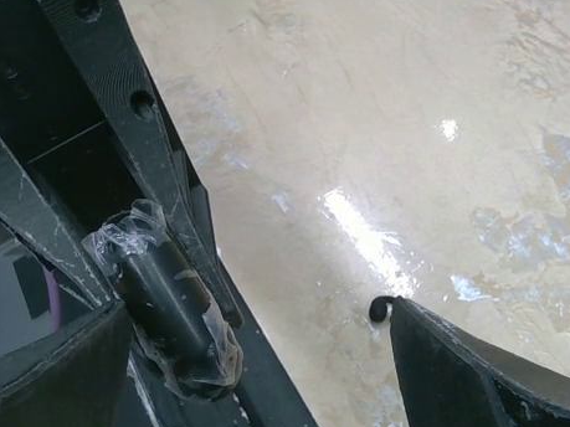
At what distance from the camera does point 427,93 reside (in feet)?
1.406

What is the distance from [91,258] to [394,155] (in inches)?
11.95

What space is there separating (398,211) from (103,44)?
278 mm

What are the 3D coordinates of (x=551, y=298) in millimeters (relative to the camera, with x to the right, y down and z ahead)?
(181, 58, 333)

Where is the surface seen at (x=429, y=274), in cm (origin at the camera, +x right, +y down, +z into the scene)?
(10.5, 4.5, 35.8)

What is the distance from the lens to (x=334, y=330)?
35.4 cm

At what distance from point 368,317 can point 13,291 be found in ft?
1.032

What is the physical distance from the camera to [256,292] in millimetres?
381

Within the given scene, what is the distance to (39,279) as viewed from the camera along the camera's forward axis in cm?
42.2

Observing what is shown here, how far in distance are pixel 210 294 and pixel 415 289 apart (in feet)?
0.778

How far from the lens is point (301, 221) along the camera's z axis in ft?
1.313

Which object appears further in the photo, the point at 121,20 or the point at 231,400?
the point at 231,400

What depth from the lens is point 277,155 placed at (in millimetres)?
434

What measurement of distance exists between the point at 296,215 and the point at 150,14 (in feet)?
1.037

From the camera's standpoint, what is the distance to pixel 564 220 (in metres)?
0.355

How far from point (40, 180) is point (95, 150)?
0.023 metres

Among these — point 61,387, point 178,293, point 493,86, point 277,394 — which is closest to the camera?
point 61,387

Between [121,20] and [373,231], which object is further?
[373,231]

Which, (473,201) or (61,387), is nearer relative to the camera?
(61,387)

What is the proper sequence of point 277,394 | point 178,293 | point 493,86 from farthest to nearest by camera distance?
1. point 493,86
2. point 277,394
3. point 178,293

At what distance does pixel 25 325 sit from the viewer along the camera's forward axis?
40.6 centimetres

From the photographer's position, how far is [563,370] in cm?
31.1

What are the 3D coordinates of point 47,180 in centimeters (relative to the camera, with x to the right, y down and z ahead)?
(-8.9, -1.2, 18.0)
